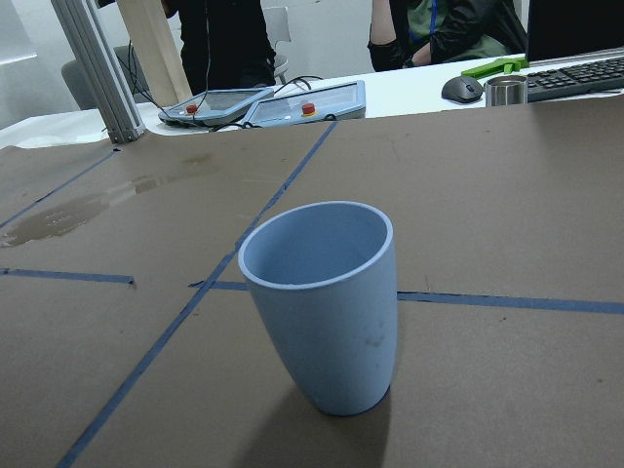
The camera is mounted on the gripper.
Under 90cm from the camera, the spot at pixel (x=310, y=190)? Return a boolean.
true
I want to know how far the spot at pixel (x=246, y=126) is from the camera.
Roughly 104.1cm.
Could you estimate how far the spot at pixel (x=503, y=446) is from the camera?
It's about 22.7cm away.
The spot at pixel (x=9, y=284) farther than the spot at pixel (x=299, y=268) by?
Looks like 21.0cm.
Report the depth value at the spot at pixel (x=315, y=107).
About 98.8cm.
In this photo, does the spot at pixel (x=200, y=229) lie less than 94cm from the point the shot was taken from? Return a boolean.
true
